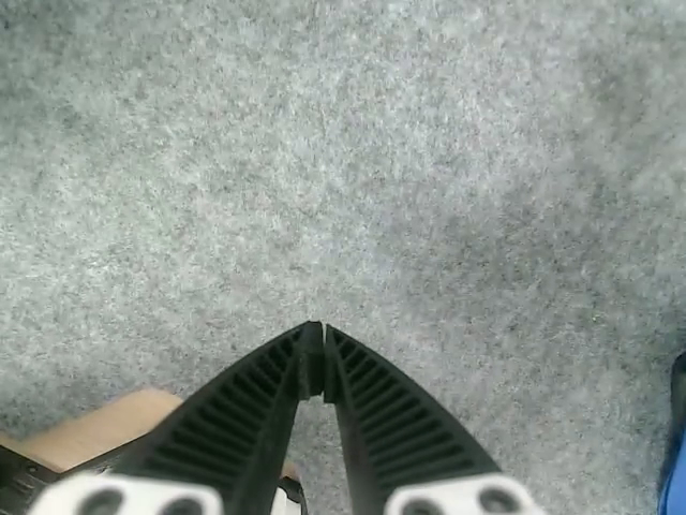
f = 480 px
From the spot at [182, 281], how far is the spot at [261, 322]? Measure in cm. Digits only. 3.4
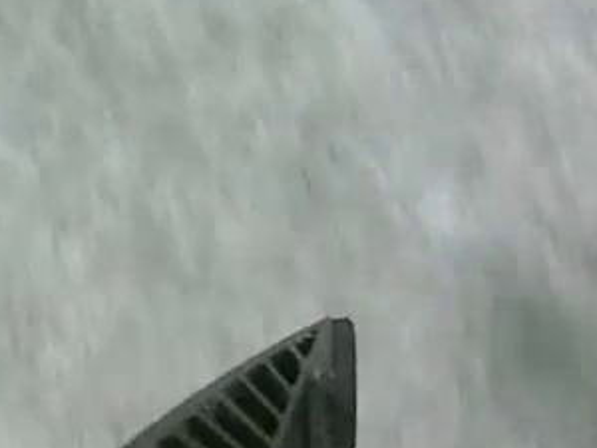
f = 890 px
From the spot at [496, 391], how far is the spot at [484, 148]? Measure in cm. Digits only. 5.7
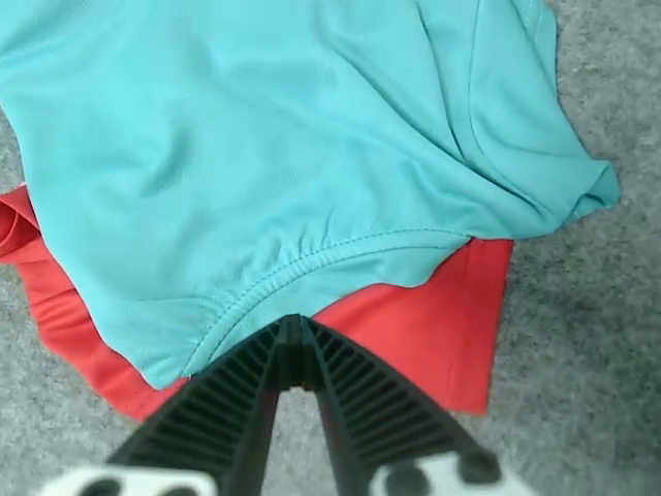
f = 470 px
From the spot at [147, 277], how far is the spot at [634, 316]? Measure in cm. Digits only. 21.1
